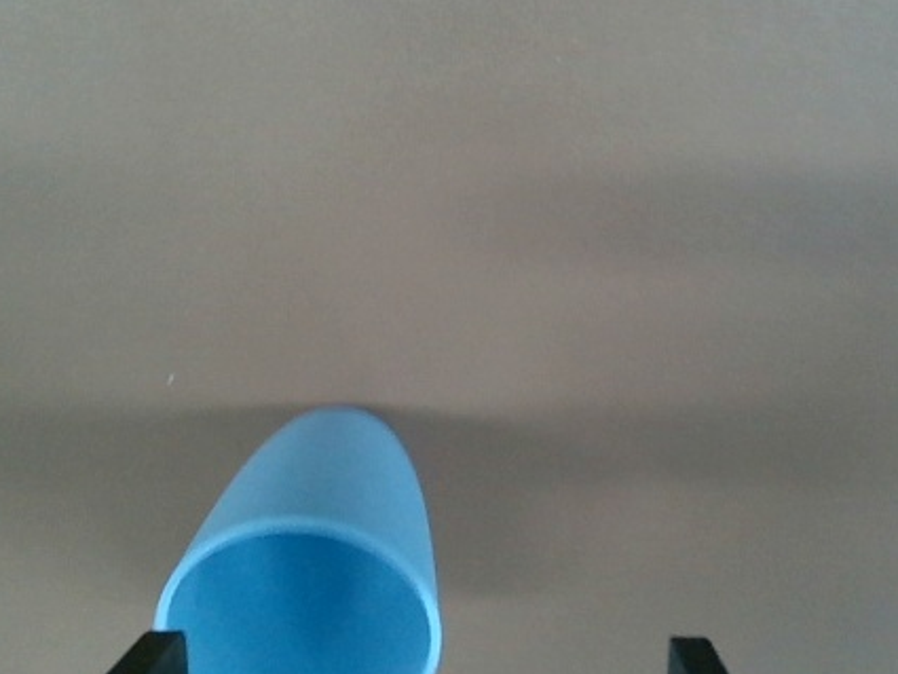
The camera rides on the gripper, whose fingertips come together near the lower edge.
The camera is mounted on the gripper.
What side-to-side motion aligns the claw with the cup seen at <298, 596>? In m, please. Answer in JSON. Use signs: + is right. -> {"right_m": -0.056}
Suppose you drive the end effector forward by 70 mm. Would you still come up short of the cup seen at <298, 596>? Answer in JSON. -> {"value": true}
